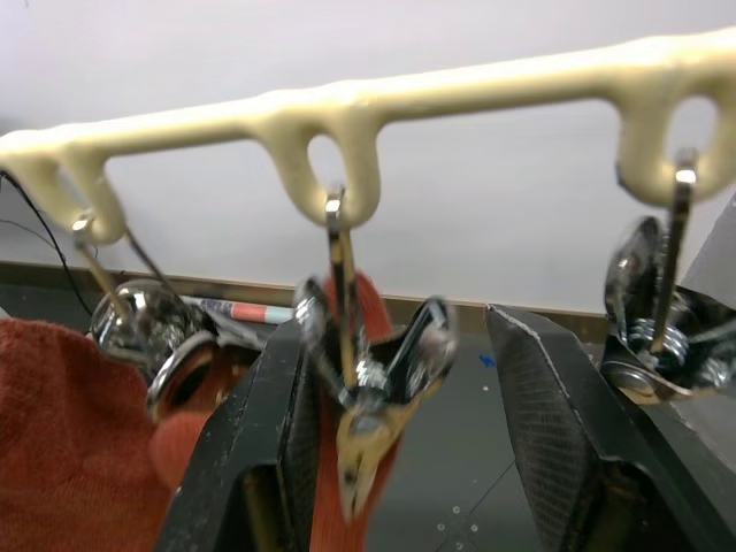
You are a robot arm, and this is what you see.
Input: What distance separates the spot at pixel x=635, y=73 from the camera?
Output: The spot at pixel x=635, y=73 lies at roughly 6.0 cm from the camera.
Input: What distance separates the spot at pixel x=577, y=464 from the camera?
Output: The spot at pixel x=577, y=464 lies at roughly 6.3 cm from the camera.
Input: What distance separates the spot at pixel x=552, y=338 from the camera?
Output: The spot at pixel x=552, y=338 lies at roughly 7.9 cm from the camera.
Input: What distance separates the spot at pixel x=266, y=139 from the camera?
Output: The spot at pixel x=266, y=139 lies at roughly 7.4 cm from the camera.
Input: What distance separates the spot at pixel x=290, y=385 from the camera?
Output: The spot at pixel x=290, y=385 lies at roughly 7.1 cm from the camera.
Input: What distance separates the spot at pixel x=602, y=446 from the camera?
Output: The spot at pixel x=602, y=446 lies at roughly 6.0 cm from the camera.
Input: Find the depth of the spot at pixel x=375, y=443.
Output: The depth of the spot at pixel x=375, y=443 is 9.2 cm.
